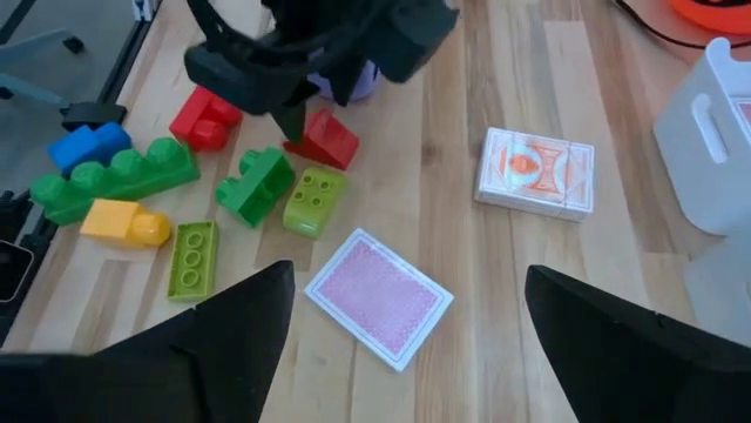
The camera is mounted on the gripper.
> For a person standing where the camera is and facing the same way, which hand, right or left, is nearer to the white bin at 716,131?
right
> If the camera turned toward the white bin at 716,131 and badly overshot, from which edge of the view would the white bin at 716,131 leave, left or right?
left
